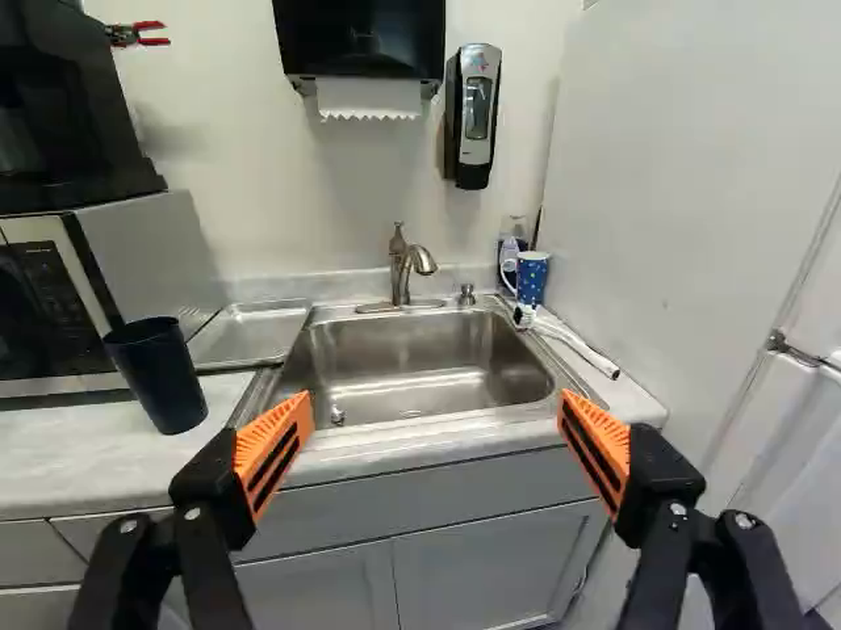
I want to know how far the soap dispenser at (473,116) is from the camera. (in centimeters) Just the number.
67.1
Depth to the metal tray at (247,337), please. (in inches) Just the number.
27.3
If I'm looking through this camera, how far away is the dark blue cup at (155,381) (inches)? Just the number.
16.0
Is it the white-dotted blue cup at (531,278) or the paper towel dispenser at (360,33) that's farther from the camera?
white-dotted blue cup
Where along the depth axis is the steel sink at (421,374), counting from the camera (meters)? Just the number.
0.852
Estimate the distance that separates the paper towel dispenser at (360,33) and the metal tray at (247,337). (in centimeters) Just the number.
61.7
